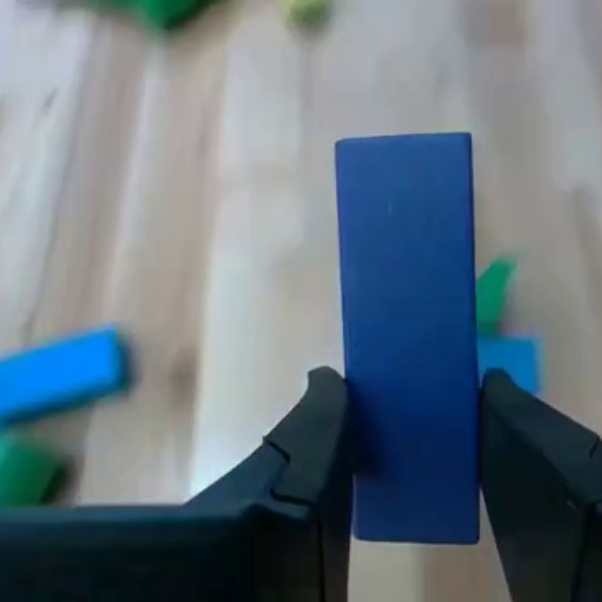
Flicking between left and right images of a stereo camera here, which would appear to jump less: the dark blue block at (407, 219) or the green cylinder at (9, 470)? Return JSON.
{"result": "the green cylinder"}
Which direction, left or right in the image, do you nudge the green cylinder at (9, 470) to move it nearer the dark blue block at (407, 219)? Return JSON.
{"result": "right"}
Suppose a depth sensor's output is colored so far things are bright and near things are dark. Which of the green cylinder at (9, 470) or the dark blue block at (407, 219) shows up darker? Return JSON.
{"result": "the dark blue block"}
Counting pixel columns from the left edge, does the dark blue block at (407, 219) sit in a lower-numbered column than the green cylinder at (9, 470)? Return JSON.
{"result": "no"}
